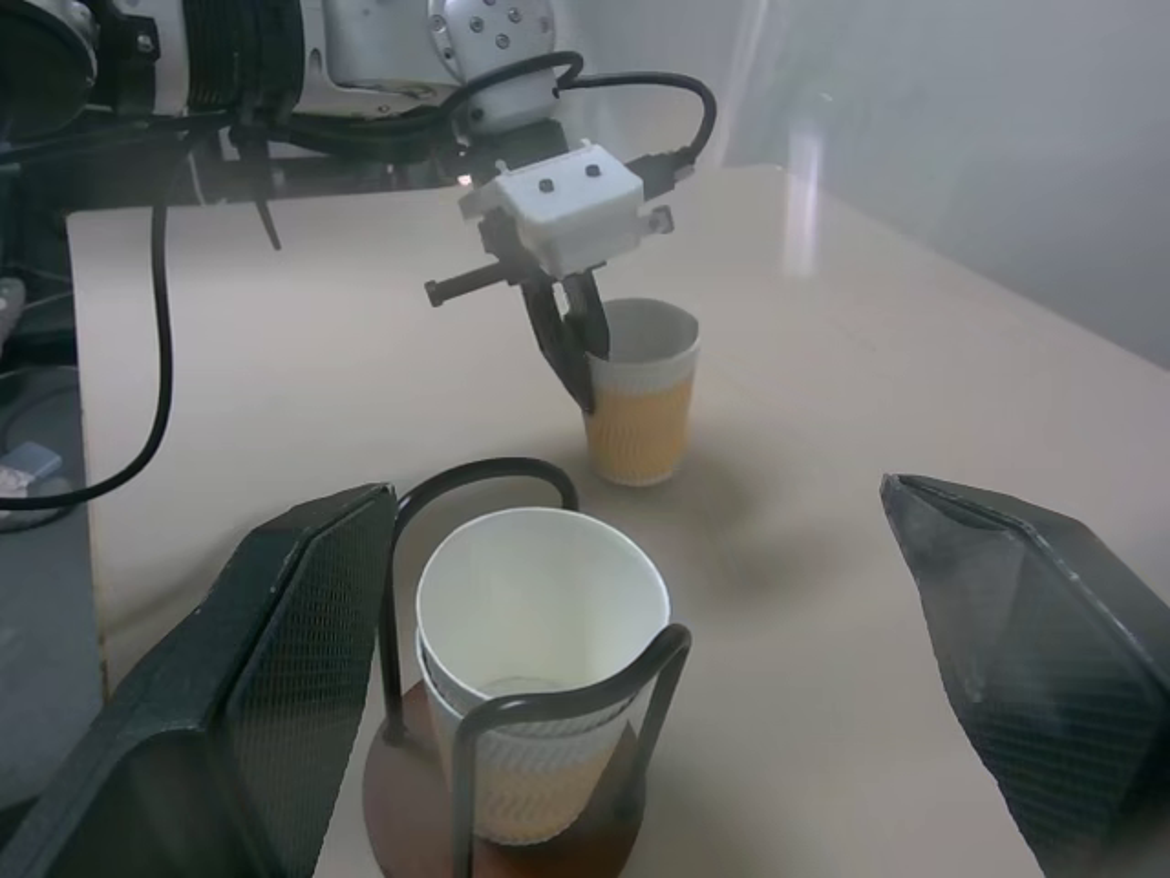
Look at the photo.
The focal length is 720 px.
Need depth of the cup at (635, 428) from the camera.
Approximately 0.381 metres

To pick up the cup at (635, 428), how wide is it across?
Approximately 0.053 metres

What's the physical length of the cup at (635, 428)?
Approximately 0.103 metres

